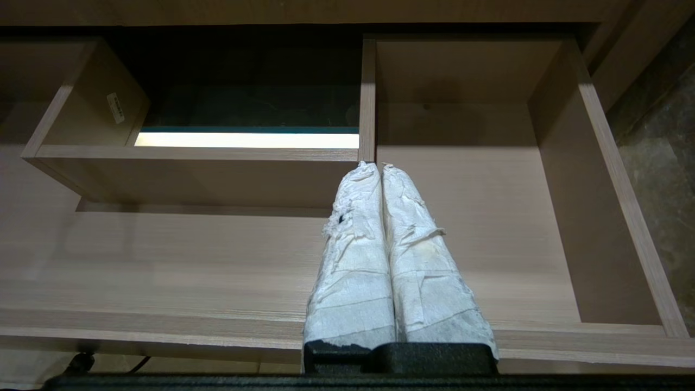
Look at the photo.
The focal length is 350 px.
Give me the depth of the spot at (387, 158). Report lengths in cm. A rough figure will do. 50 centimetres
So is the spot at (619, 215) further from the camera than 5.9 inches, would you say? Yes
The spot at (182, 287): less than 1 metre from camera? Yes
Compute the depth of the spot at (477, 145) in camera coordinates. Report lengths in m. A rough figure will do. 0.50 metres
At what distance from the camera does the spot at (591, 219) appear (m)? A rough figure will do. 0.38 metres
